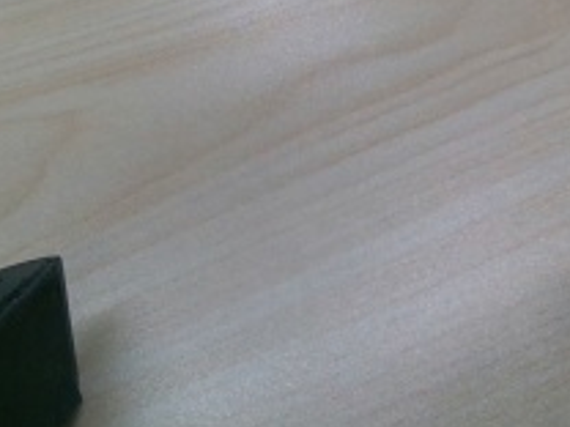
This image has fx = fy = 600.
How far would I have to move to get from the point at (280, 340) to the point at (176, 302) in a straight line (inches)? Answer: About 0.8 inches
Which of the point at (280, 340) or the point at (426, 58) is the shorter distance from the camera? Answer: The point at (280, 340)
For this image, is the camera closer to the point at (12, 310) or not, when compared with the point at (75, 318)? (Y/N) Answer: Y
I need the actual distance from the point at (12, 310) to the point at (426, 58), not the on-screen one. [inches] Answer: About 4.0 inches
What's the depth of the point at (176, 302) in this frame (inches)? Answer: About 4.3 inches
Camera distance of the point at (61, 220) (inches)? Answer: About 4.7 inches
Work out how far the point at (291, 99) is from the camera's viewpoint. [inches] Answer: About 5.2 inches
